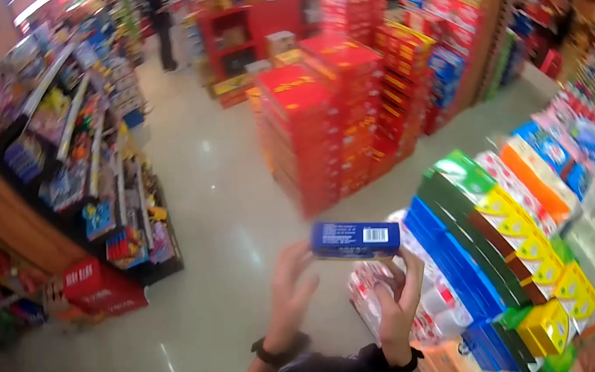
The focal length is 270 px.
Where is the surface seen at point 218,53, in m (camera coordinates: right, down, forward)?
(-0.763, -1.238, 2.236)

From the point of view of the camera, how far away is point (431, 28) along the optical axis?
1637mm

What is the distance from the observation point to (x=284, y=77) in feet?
4.195

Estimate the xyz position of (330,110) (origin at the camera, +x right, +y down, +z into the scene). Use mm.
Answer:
(155, -356, 1221)

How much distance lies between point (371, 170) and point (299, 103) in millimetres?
919

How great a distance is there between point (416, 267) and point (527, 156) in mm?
1022

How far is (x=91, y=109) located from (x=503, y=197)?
6.367 feet

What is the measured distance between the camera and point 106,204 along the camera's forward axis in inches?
45.81

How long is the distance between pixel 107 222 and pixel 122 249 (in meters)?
0.207

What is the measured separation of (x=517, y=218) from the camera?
1.396ft

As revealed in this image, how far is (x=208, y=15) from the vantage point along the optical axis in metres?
1.980

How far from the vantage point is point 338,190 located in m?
1.771

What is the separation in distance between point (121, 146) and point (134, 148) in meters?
0.457

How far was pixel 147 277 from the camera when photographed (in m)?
1.542

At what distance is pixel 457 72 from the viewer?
1.737 metres

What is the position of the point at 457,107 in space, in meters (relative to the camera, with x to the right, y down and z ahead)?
(1.634, -0.765, 2.289)

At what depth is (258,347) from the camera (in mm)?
382
